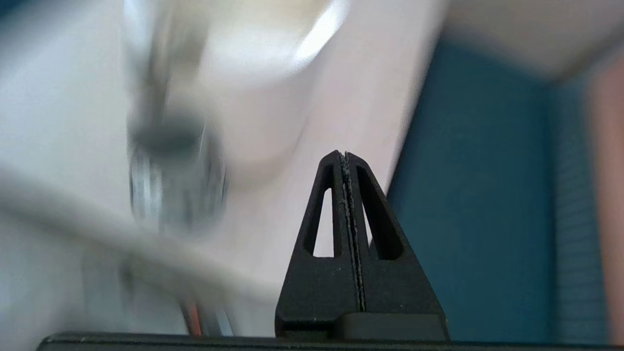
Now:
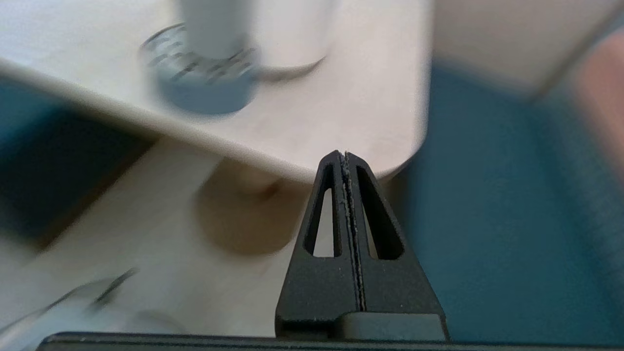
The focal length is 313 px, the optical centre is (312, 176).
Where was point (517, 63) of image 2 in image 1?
[542, 43]
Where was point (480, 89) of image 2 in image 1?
[491, 79]
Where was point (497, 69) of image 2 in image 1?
[518, 47]
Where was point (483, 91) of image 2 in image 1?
[493, 82]
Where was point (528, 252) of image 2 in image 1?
[487, 273]
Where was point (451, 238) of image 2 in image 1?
[420, 261]
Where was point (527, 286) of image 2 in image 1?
[477, 306]
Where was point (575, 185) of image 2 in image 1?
[557, 199]
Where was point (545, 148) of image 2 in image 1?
[540, 155]
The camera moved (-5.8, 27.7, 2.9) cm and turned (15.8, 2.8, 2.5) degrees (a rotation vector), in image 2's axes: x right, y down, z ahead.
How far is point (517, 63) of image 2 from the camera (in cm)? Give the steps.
Same point in image 1: (542, 43)
Lens distortion: small
Without the rotation = (542, 43) rotated by (-15.8, -2.8, -2.5) degrees = (500, 131)
Disparity in y = 131 - 63 = 68 px
Pixels from centre = 131 - 176 = -45 px
Depth = (focal length · move down - pixels from centre · move ahead) / disparity = (313 · 27.7 - (-45) · 2.9) / 68 = (8670.1 - (-130.5)) / 68 = 8800.6 / 68 = 129.4 cm
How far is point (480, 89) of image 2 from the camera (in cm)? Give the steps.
Same point in image 1: (491, 79)
Lens distortion: small
Without the rotation = (491, 79) rotated by (-15.8, -2.8, -2.5) degrees = (461, 163)
Disparity in y = 163 - 89 = 74 px
Pixels from centre = 163 - 176 = -13 px
Depth = (focal length · move down - pixels from centre · move ahead) / disparity = (313 · 27.7 - (-13) · 2.9) / 74 = (8670.1 - (-37.7)) / 74 = 8707.8 / 74 = 117.7 cm
